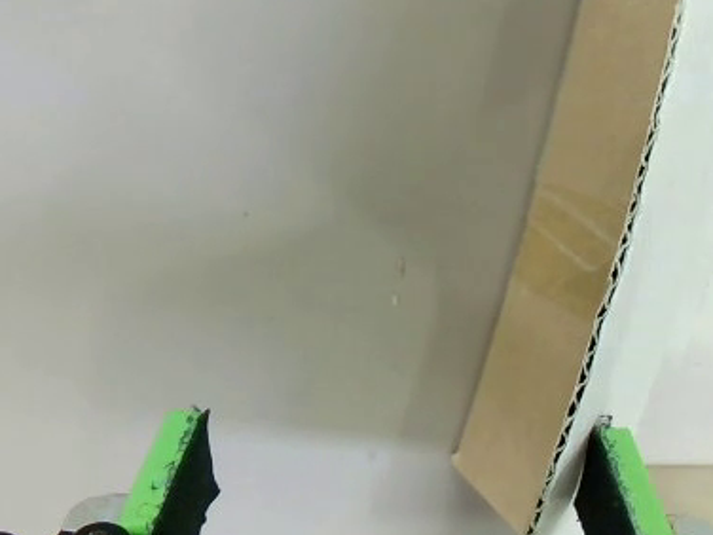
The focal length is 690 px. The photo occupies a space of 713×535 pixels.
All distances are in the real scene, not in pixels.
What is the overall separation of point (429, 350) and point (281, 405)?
72mm

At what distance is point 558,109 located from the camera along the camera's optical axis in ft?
1.00

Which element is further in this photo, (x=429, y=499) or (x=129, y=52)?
(x=429, y=499)

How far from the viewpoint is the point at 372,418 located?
1.027 feet

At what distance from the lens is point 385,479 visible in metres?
0.32

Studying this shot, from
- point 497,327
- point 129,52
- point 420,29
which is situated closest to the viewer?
point 129,52

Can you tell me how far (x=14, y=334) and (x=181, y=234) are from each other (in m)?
0.08

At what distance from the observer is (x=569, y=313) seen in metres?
0.28

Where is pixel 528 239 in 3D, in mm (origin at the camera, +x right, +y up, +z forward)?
(80, 13, 314)

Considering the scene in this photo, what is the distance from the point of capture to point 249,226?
27.5cm

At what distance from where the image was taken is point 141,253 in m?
0.26

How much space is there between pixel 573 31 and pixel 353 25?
11.0cm

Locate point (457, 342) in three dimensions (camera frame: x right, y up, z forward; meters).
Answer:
(0.048, -0.035, 0.319)

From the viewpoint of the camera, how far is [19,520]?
269 mm

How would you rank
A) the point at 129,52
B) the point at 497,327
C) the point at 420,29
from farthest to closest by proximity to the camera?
the point at 497,327 → the point at 420,29 → the point at 129,52

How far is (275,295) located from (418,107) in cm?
10.0

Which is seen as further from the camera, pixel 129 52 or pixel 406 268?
pixel 406 268

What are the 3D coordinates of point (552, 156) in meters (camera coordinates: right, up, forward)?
(0.090, 0.051, 0.305)

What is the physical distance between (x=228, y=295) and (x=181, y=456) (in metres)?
0.16

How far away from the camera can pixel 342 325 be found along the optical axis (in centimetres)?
29.8

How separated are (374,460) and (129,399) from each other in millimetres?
118

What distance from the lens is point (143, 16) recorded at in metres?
0.24

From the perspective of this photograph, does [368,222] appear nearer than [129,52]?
No
